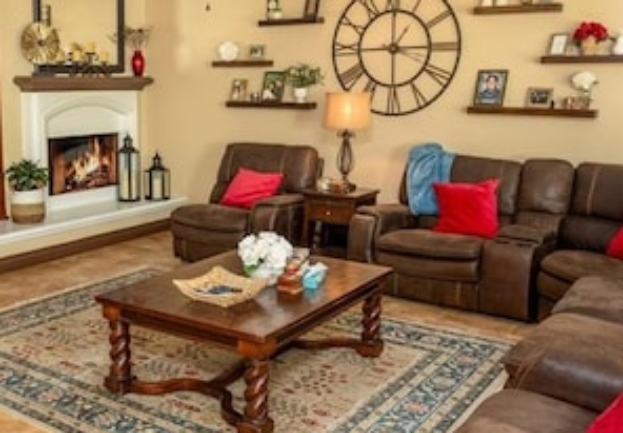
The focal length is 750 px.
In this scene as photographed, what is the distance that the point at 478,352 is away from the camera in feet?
15.0

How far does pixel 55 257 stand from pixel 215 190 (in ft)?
5.13

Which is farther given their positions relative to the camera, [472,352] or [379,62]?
[379,62]

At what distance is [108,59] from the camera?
7581 mm

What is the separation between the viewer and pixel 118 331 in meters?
3.65

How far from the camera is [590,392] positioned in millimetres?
2659

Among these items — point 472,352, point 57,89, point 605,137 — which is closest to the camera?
point 472,352

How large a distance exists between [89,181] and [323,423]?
4.68 metres

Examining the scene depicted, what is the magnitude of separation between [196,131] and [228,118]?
428 millimetres

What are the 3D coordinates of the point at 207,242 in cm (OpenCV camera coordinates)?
(-87, 22, 614)

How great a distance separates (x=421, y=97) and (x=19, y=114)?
3514mm

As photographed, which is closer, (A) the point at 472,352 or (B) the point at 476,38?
(A) the point at 472,352

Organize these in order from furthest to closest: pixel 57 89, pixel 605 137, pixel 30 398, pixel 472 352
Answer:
pixel 57 89
pixel 605 137
pixel 472 352
pixel 30 398

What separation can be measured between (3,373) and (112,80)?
4.12 metres

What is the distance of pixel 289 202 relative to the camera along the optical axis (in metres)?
6.17

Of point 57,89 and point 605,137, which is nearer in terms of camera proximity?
point 605,137

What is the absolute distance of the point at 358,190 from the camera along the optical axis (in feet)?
21.2

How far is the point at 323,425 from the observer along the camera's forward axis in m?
3.50

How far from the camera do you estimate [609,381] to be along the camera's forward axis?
264 cm

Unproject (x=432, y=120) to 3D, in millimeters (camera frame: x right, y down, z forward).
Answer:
(967, -764, 6376)

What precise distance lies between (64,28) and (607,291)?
5346mm

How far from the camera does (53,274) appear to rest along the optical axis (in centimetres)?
598

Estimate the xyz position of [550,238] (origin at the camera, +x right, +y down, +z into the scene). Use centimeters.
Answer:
(162, 17, 534)
